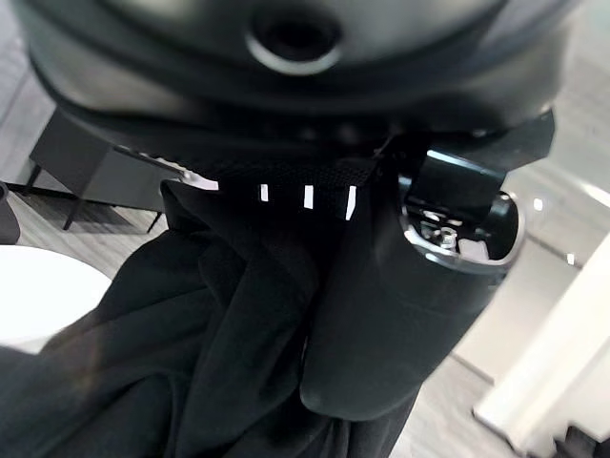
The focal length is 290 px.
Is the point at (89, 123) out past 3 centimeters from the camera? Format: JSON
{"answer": true}

